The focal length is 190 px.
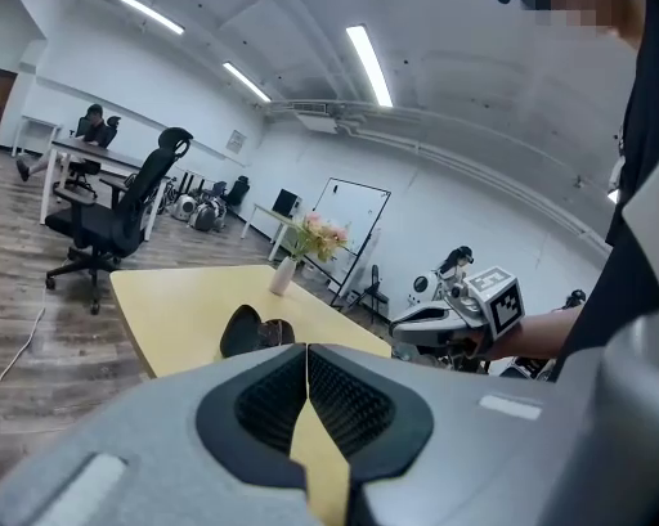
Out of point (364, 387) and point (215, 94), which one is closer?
point (364, 387)

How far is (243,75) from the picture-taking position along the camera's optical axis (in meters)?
2.52

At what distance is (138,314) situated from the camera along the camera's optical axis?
25.1 cm

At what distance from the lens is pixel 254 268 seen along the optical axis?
29.25 inches

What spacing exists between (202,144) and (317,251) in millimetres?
5262

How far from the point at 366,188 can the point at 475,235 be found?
6.410 feet

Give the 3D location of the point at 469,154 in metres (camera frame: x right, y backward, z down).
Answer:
(2.390, -2.652, -1.744)

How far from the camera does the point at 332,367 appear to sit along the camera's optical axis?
0.09 meters

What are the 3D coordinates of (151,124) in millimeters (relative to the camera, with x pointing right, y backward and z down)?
(-3712, -2479, -2944)

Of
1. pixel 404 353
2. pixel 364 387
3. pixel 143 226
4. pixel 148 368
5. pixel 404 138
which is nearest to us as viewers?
pixel 364 387

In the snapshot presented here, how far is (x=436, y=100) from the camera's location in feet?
7.85

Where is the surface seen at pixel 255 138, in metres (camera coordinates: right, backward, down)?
(-2.129, -4.811, -3.717)

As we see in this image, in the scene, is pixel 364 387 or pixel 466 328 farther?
pixel 466 328

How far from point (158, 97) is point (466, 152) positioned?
6.06 m

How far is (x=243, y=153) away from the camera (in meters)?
4.81

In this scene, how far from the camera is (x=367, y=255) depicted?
3467 mm

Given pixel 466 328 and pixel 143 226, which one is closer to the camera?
pixel 466 328

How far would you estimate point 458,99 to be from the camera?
7.159ft

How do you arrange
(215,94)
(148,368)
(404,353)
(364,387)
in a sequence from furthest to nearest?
(215,94), (404,353), (148,368), (364,387)

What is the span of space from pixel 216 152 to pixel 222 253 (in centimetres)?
356.5

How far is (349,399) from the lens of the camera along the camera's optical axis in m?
0.07

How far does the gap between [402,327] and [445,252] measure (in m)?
3.25

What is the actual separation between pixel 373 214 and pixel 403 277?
4.327 ft
